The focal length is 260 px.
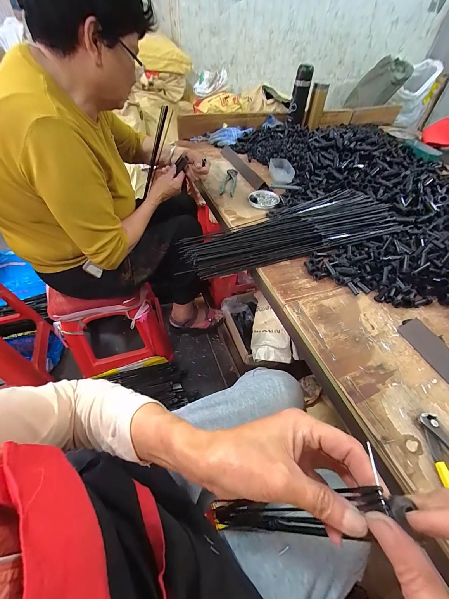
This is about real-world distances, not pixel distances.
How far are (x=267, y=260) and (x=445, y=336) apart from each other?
1.179 ft

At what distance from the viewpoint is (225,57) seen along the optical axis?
2080 mm

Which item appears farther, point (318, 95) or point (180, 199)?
point (318, 95)

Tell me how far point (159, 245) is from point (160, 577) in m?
0.726

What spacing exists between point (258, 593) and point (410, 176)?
3.371ft

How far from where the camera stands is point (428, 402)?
0.391 m

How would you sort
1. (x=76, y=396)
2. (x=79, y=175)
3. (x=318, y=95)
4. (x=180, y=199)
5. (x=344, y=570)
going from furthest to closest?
(x=318, y=95)
(x=180, y=199)
(x=79, y=175)
(x=344, y=570)
(x=76, y=396)

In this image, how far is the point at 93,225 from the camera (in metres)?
0.581

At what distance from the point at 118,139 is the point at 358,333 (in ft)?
2.878

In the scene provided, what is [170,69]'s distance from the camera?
1.748m

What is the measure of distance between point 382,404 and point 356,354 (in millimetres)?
84

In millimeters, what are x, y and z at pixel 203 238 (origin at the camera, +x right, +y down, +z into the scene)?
(-50, -143, 610)

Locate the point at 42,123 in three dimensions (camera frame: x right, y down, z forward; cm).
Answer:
(-32.5, -31.5, 46.3)

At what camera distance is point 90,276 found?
737 millimetres

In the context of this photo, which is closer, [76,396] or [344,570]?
[76,396]

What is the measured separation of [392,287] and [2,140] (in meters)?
0.795

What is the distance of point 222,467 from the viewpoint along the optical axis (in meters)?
0.190

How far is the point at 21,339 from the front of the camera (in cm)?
122.6

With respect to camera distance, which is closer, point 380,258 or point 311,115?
point 380,258

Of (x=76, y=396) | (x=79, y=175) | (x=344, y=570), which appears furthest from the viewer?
(x=79, y=175)

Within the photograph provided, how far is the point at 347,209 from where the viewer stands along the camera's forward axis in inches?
26.09

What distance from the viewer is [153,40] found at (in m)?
1.496

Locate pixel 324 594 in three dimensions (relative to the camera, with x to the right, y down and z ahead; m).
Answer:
(0.136, 0.401, 0.352)
